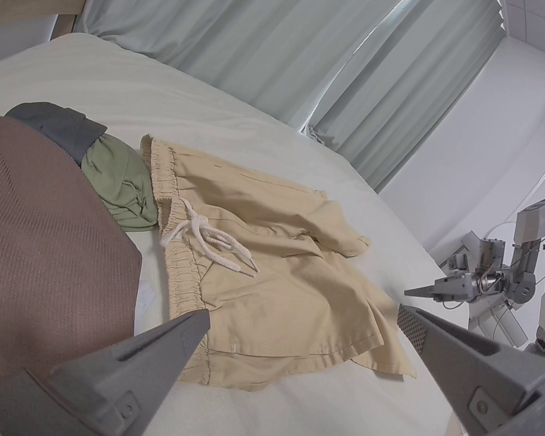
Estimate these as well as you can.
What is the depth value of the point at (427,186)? 1.79 metres, roughly.
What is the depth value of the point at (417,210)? 1.89 metres, roughly.
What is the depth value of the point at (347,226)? 0.49 metres, roughly.
